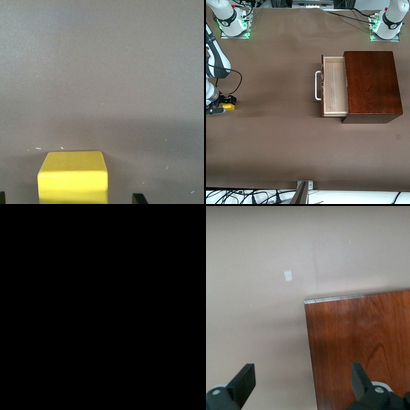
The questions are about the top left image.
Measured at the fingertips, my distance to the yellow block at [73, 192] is 1.1 centimeters.
